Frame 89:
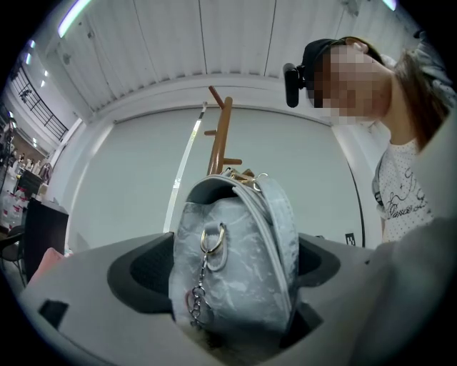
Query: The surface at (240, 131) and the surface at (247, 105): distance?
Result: It's about 469mm.
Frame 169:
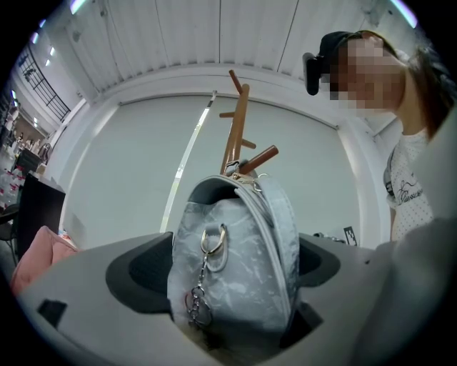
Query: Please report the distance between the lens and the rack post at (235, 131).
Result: I'd estimate 234mm.
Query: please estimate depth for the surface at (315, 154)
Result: Estimated at 832mm.
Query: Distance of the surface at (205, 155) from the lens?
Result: Maybe 760mm.
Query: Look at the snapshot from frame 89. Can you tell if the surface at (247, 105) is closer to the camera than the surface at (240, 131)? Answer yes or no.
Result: no
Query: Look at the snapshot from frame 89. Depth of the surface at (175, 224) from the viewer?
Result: The camera is 604mm from the surface at (175, 224).
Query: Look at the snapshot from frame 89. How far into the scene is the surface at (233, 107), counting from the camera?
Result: Roughly 1119mm.
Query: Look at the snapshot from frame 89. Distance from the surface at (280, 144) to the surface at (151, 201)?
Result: Looks like 1137mm.
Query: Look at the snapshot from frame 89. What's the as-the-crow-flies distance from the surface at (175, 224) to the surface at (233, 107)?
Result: Approximately 1310mm.
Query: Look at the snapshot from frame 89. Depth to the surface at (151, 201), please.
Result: 668mm, roughly.
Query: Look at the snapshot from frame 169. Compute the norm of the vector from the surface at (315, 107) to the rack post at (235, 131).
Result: The distance is about 1535mm.
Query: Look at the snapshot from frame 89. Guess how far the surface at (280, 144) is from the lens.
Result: Around 882mm.
